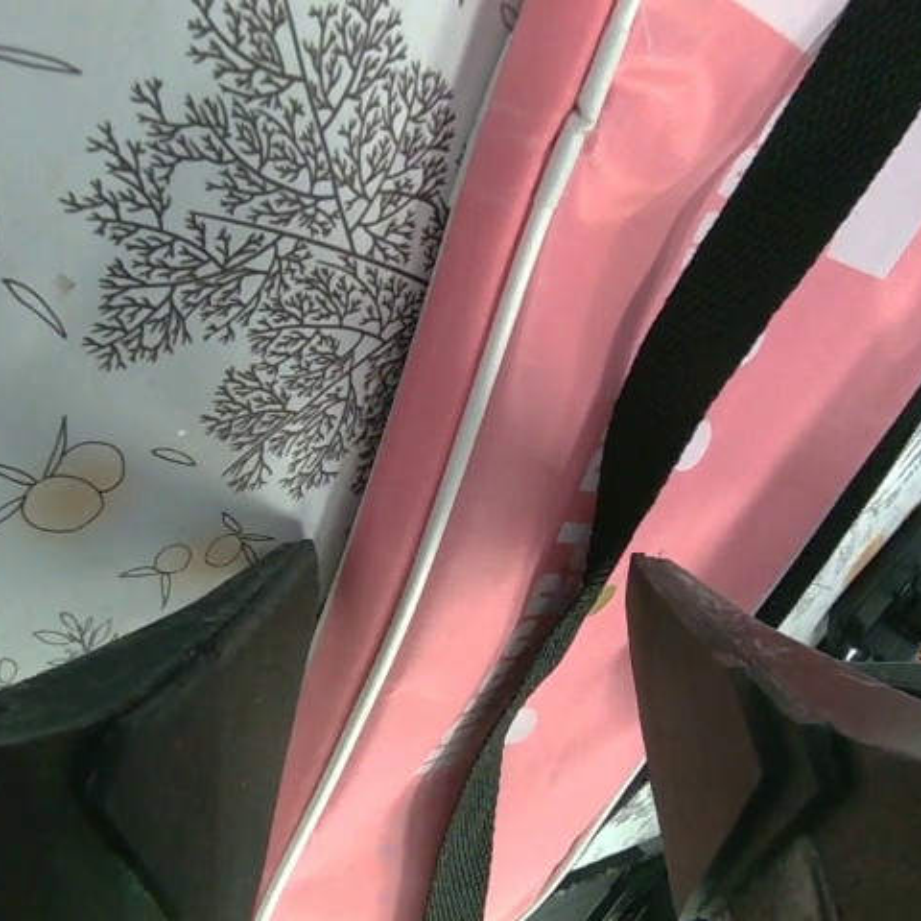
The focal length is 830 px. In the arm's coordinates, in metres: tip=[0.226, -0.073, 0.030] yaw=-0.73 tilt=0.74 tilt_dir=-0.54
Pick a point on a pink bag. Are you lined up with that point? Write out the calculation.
Pink bag: pixel (641, 87)
Where the gripper would land, going straight down: (473, 573)
Error right in the image ~ 0.035 m
Error up in the image ~ 0.075 m
Image right, in the arm's axes = (cos(yaw), sin(yaw)) = (cos(-0.73), sin(-0.73)) = (0.745, -0.667)
Image up, in the arm's axes = (-sin(yaw), cos(yaw)) = (0.667, 0.745)
Move = error right * image right + error up * image up = 0.035 * (0.745, -0.667) + 0.075 * (0.667, 0.745) = (0.076, 0.033) m
Target = tip + move = (0.226, -0.073) + (0.076, 0.033) = (0.302, -0.040) m
Length of the move = sqrt(0.076**2 + 0.033**2) = 0.083 m
Lined up (within 0.02 m)? 0.083 >= 0.02, so no
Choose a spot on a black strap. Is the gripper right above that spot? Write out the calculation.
Black strap: pixel (897, 39)
Where the gripper would land, going straight down: (473, 573)
Error right in the image ~ 0.079 m
Error up in the image ~ 0.077 m
Image right, in the arm's axes = (cos(yaw), sin(yaw)) = (cos(-0.73), sin(-0.73)) = (0.745, -0.667)
Image up, in the arm's axes = (-sin(yaw), cos(yaw)) = (0.667, 0.745)
Move = error right * image right + error up * image up = 0.079 * (0.745, -0.667) + 0.077 * (0.667, 0.745) = (0.110, 0.005) m
Target = tip + move = (0.226, -0.073) + (0.110, 0.005) = (0.336, -0.068) m
Length of the move = sqrt(0.110**2 + 0.005**2) = 0.110 m
Lined up (within 0.02 m)? 0.110 >= 0.02, so no
